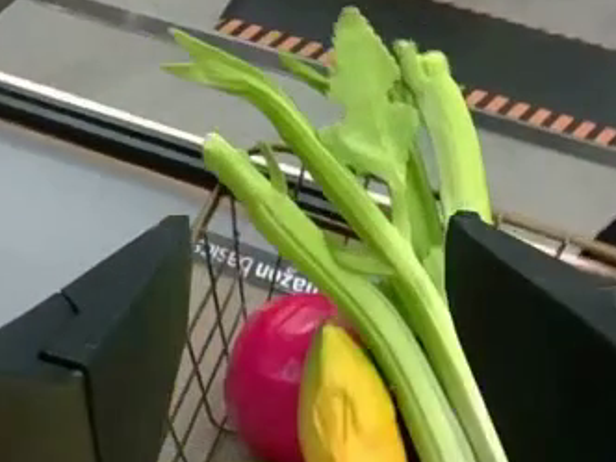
From this camera angle, which side of the red apple located at 277,360 should you avoid searching to find the leek located at 381,167: left or right?
Answer:
Left
Once the picture is given a quarter turn to the left, is the leek located at 381,167 positioned higher or lower than the red apple located at 277,360?
Answer:
Higher
